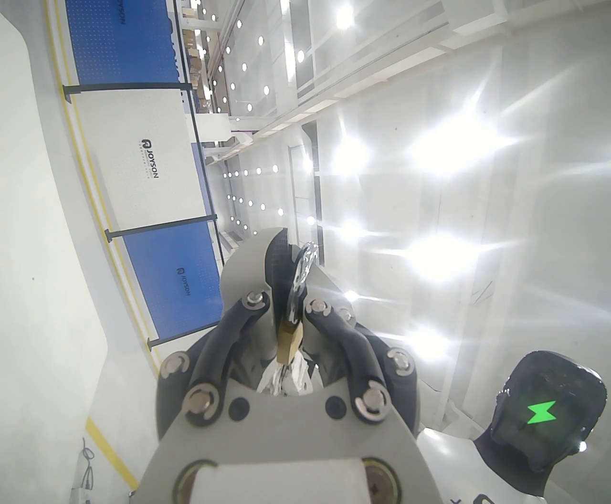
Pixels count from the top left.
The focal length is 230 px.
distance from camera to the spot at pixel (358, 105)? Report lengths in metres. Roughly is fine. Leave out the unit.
6.14
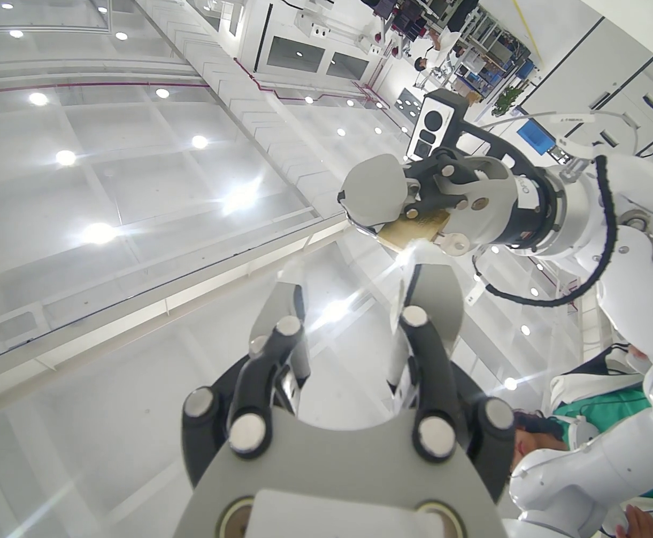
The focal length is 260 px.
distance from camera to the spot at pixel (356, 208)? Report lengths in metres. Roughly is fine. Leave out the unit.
0.18
